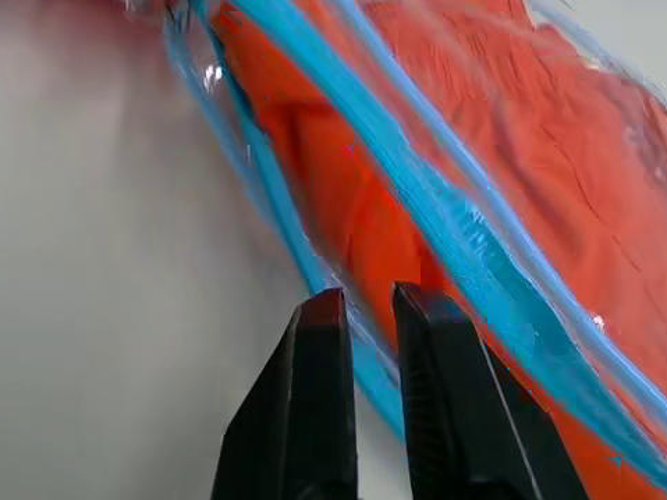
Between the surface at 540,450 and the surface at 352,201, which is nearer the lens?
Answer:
The surface at 540,450
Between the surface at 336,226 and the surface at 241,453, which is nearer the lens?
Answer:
The surface at 241,453
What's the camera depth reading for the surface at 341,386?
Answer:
0.067 meters
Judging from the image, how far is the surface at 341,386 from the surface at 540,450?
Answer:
0.024 meters
